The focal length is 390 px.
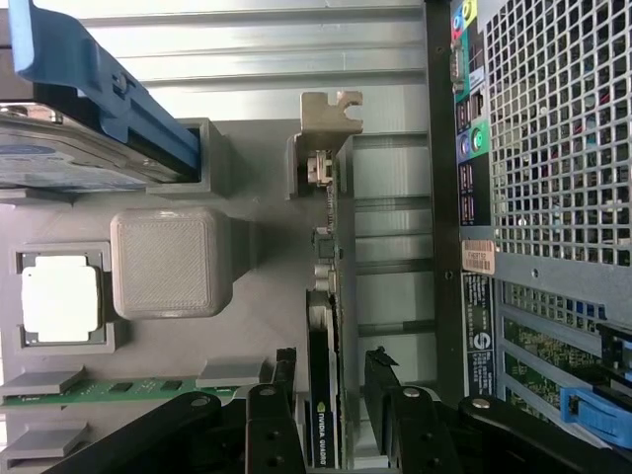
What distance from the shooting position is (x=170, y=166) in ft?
0.55

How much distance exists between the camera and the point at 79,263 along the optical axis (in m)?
0.22

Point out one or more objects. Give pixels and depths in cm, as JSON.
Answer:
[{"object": "gpu", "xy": [322, 414], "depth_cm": 16.8}, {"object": "pale metal bracket", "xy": [332, 111], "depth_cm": 11.9}]

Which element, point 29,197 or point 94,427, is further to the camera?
point 94,427

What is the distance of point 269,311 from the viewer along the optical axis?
242 millimetres

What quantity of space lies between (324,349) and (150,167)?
0.347 feet

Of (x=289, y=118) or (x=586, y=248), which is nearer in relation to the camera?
(x=586, y=248)

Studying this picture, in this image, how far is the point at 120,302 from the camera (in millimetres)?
99

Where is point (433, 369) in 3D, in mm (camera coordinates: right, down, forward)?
(76, 82, 249)

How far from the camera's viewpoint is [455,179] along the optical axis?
0.754ft

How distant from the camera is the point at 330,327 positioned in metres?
0.17

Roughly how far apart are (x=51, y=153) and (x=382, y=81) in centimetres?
18.9

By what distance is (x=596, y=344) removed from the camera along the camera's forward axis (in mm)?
127

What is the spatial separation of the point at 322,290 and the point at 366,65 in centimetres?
15.4

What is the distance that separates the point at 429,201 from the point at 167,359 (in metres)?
0.19

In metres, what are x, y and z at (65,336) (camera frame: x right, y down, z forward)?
(-0.144, 0.055, 0.222)

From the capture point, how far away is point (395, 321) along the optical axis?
0.817ft

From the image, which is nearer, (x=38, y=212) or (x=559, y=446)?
(x=559, y=446)
